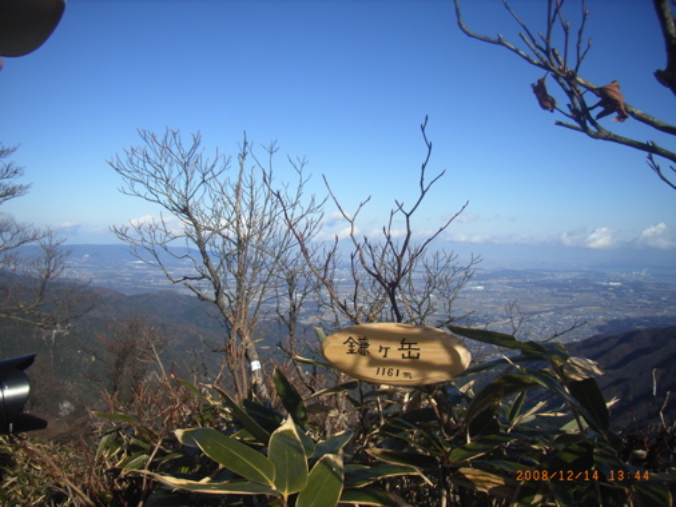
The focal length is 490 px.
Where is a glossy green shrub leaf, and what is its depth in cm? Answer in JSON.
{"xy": [217, 486], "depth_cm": 66.0}
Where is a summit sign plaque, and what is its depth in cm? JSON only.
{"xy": [396, 354], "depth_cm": 88.1}
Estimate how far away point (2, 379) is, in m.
1.117
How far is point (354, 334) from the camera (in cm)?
92.2
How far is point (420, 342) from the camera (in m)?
0.876
